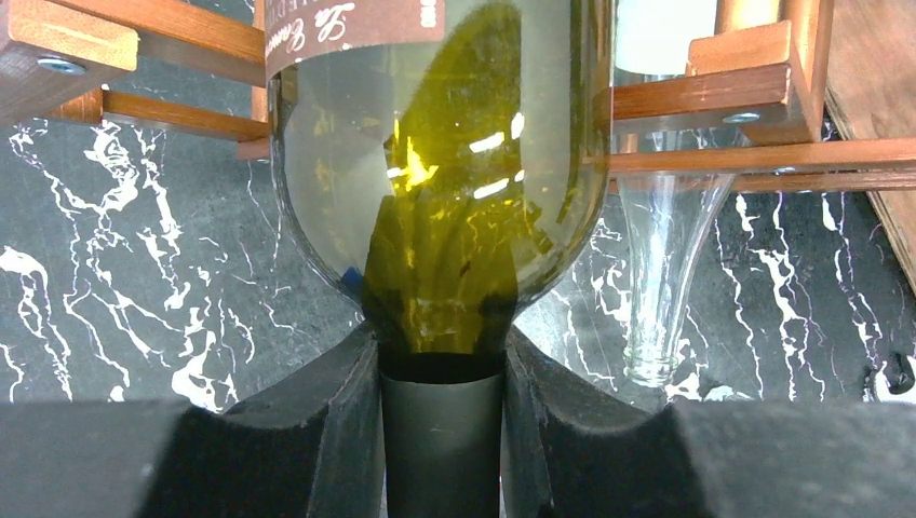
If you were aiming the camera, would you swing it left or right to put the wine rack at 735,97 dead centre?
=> Right.
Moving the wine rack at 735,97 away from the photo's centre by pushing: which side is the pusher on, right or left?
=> Left.
